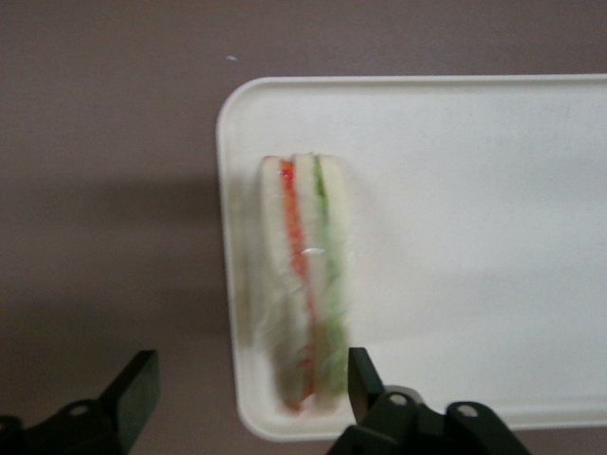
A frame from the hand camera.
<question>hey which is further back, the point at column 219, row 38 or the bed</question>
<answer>bed not found</answer>
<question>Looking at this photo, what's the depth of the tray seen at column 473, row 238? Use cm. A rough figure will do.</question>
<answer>27 cm</answer>
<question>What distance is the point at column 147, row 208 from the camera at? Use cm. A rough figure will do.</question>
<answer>25 cm</answer>
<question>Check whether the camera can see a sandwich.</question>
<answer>yep</answer>
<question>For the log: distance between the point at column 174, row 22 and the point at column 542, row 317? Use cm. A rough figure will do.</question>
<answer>33 cm</answer>
